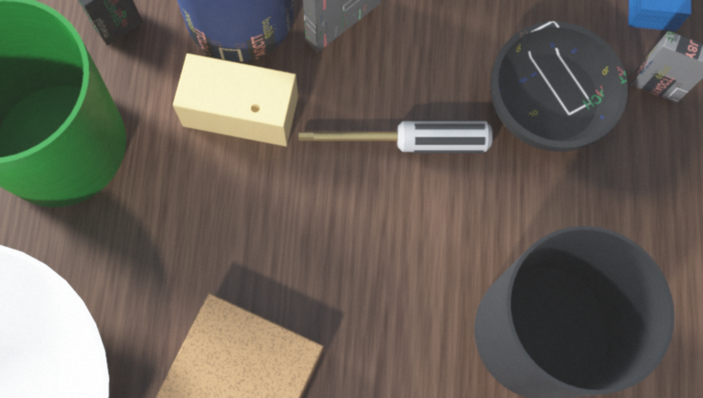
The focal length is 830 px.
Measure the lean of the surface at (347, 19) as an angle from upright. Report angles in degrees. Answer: 0°.
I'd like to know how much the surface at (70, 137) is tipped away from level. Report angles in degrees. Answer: 88°.
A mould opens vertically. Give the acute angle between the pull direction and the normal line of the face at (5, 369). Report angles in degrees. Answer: 0°.
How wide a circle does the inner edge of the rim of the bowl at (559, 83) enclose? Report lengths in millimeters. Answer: 79 mm.
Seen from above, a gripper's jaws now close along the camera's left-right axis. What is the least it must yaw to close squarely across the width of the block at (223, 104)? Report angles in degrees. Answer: 83°.
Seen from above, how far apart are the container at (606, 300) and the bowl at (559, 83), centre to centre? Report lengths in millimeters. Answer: 155 mm.
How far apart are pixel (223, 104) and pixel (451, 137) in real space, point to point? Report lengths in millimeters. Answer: 145 mm.
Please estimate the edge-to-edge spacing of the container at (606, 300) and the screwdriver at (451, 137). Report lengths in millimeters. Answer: 77 mm.
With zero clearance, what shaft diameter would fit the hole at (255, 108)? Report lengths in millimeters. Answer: 6 mm.
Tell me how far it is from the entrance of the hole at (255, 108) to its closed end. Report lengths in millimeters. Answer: 4 mm.
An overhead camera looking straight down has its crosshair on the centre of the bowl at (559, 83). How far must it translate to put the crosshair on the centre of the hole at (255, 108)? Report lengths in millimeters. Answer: 194 mm.
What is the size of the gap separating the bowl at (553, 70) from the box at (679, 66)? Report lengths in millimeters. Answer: 14 mm.
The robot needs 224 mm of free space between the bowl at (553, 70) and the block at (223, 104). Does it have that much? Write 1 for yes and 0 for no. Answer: 0
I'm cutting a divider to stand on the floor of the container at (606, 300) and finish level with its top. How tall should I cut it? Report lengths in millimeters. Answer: 96 mm.
